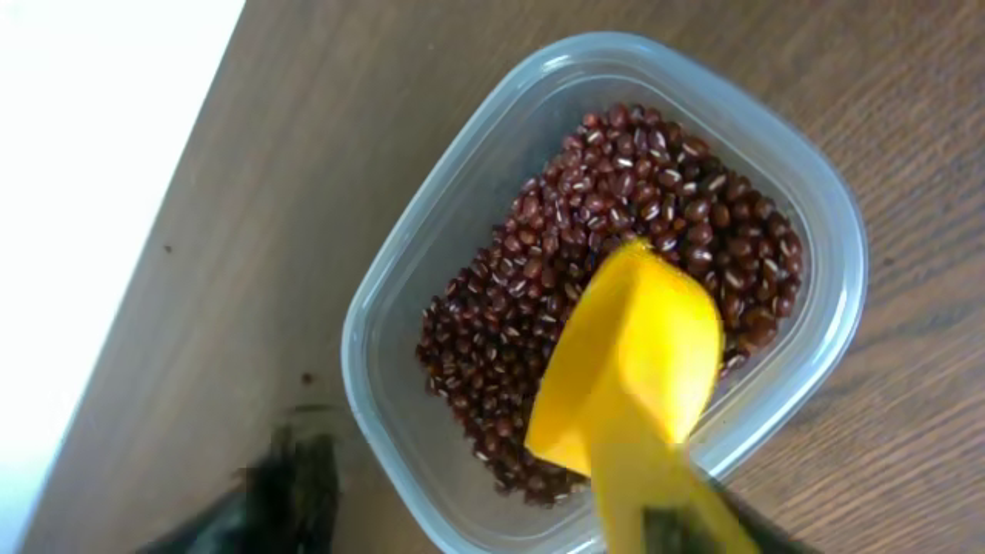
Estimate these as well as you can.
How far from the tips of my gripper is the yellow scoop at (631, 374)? 1.7 in in a straight line.
